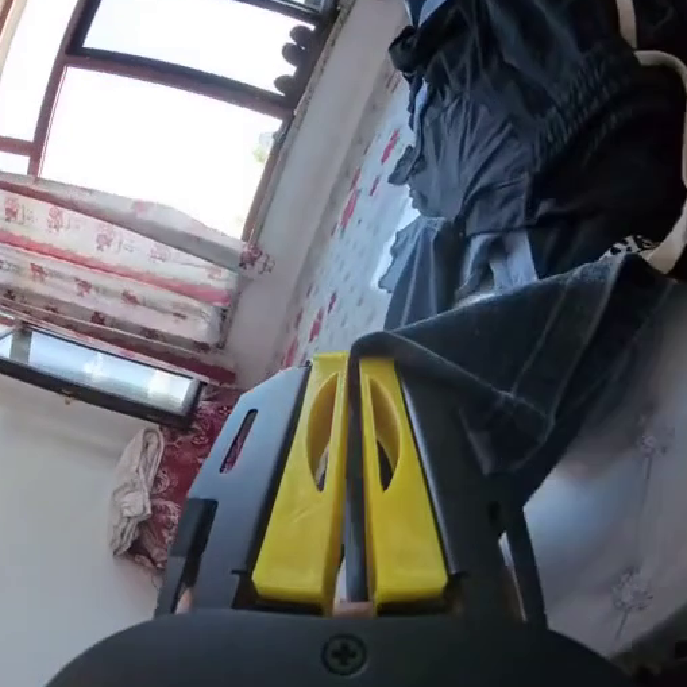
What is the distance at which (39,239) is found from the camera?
2.072 metres

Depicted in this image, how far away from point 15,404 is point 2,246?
3.843 ft

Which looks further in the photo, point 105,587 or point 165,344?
point 165,344

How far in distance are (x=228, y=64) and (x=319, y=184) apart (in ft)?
3.409

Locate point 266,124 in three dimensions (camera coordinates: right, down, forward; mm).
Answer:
(-478, -1407, 2194)

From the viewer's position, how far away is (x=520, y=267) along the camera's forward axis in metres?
0.472

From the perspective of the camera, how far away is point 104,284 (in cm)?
225.4

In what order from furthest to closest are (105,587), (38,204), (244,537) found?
(38,204), (105,587), (244,537)

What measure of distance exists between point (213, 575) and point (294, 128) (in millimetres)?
2471

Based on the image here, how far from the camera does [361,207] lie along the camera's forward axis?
5.450ft

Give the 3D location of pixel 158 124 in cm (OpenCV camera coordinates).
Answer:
(-118.6, -144.3, 208.2)

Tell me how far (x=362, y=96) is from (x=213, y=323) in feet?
5.719

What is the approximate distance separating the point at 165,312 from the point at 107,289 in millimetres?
450

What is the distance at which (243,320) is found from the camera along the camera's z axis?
8.152ft

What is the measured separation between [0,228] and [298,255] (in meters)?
2.213

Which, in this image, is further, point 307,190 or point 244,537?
point 307,190

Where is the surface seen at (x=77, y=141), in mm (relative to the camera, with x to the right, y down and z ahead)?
(-1776, -1400, 1989)

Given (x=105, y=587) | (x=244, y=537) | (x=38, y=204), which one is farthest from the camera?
(x=38, y=204)

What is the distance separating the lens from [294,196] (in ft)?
7.395

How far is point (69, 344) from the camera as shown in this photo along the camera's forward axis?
233.7 centimetres

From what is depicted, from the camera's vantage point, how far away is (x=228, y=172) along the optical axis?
7.454ft

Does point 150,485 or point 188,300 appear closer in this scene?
point 150,485

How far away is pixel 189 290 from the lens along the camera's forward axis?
7.682 feet
